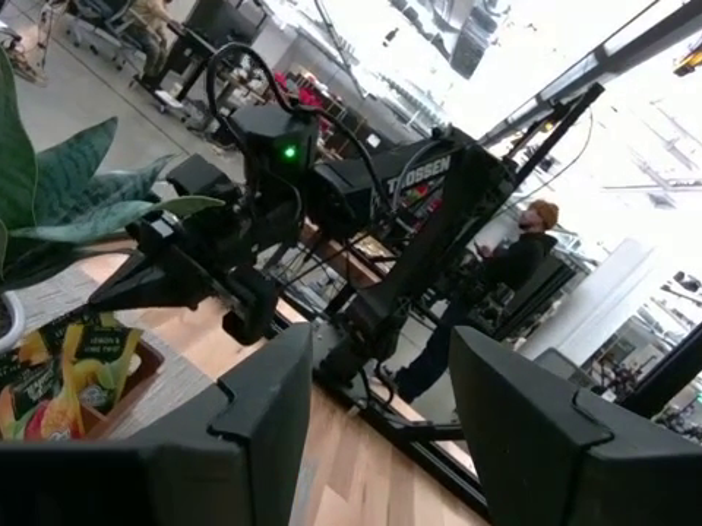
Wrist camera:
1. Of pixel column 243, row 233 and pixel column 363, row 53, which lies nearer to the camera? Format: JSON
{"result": "pixel column 243, row 233"}
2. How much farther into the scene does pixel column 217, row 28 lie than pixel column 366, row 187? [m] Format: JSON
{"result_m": 4.382}
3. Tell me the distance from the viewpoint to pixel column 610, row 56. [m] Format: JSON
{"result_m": 3.227}
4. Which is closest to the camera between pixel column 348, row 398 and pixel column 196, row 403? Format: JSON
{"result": "pixel column 196, row 403"}
